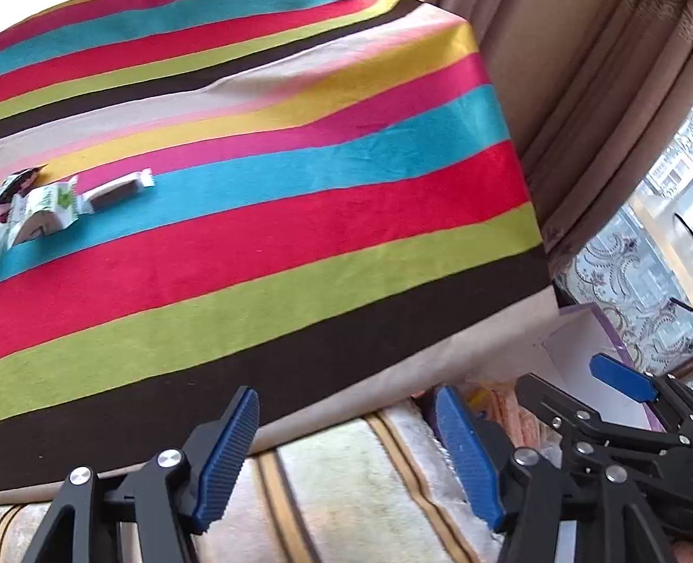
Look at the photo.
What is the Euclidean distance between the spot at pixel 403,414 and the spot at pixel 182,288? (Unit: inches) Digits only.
6
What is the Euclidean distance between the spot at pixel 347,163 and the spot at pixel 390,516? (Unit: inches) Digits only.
11
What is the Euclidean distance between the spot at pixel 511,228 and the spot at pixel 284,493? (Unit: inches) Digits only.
12
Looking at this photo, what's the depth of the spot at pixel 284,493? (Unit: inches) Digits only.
5
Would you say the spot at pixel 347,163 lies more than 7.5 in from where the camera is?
Yes.
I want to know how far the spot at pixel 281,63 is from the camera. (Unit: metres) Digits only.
0.35
